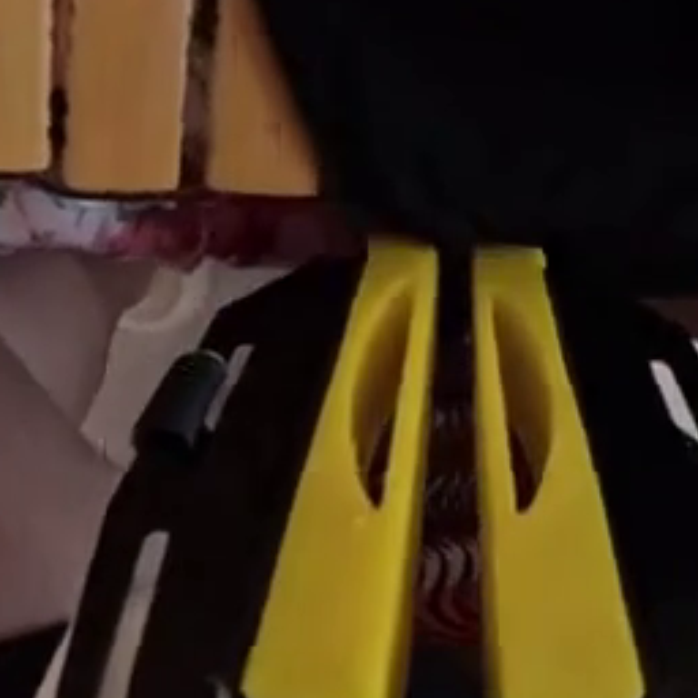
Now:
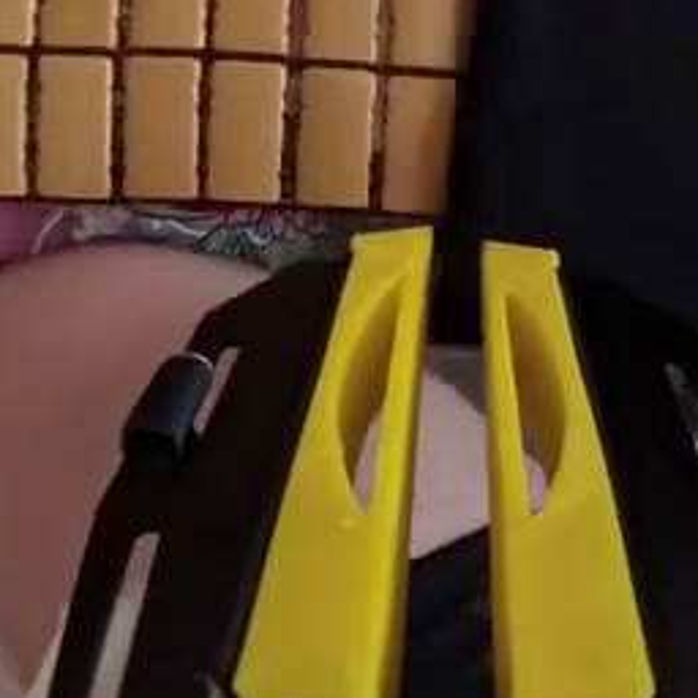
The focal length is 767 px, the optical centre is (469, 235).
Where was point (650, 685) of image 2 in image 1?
on the gripper
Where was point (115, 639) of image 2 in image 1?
on the gripper
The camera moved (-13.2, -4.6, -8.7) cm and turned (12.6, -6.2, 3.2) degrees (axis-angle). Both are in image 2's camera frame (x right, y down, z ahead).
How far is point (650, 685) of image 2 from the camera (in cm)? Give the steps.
In image 1: it moves with the camera, so can't triangulate
Depth by eye ≈ 6.1 cm
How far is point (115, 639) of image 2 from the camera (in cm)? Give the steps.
In image 1: it moves with the camera, so can't triangulate
Depth by eye ≈ 6.5 cm
